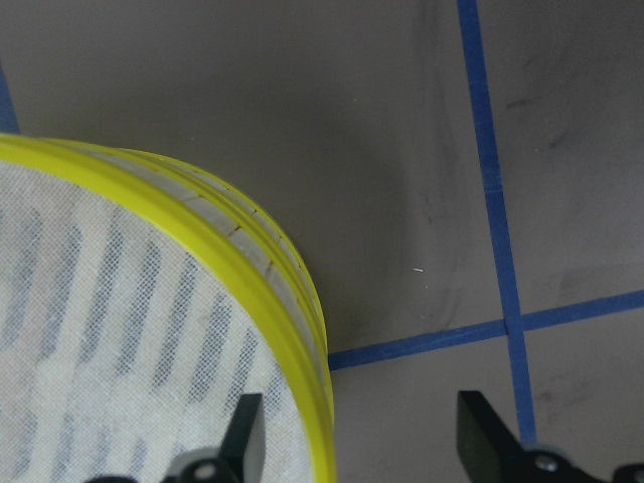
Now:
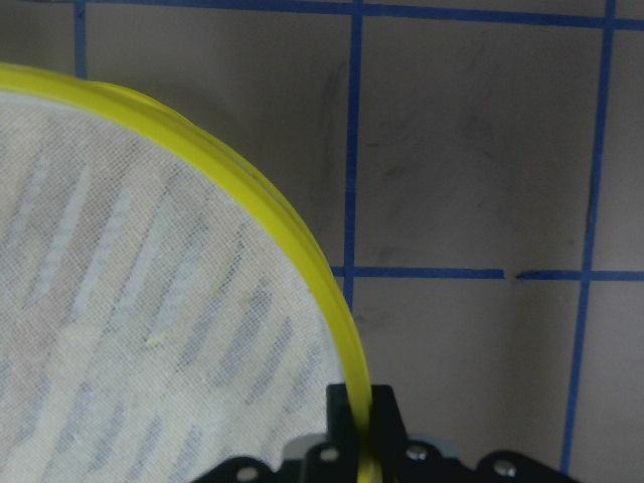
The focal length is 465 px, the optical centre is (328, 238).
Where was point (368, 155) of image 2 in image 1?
[513, 123]
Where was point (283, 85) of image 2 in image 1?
[344, 34]
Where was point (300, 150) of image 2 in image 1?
[395, 141]
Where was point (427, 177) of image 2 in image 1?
[620, 138]
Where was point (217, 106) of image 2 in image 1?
[240, 97]
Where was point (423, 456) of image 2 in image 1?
on the gripper
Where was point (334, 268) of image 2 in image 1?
[488, 324]
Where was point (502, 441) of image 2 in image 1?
out of view
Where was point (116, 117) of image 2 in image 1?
moved
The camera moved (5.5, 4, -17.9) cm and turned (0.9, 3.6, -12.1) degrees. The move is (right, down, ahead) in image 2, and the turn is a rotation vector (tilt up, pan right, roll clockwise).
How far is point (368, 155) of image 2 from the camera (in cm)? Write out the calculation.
Match in image 1: (513, 123)
Lens distortion: small
With the camera's turn undone = (513, 123) rotated by (-0.9, -3.6, 12.1) degrees = (498, 170)
Shift in x = 498 - 368 = 130 px
Pixels from centre = 498 - 328 = 170 px
Depth = (focal length * move right - pixels from centre * move ahead) / shift = (465 * 5.5 - 170 * (-17.9)) / 130 = (2557.5 - (-3043)) / 130 = 5600.5 / 130 = 43.1 cm
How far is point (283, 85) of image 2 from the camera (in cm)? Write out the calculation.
Match in image 1: (344, 34)
Lens distortion: small
With the camera's turn undone = (344, 34) rotated by (-0.9, -3.6, 12.1) degrees = (356, 48)
Shift in x = 356 - 283 = 73 px
Pixels from centre = 356 - 328 = 28 px
Depth = (focal length * move right - pixels from centre * move ahead) / shift = (465 * 5.5 - 28 * (-17.9)) / 73 = (2557.5 - (-501.2)) / 73 = 3058.7 / 73 = 41.9 cm
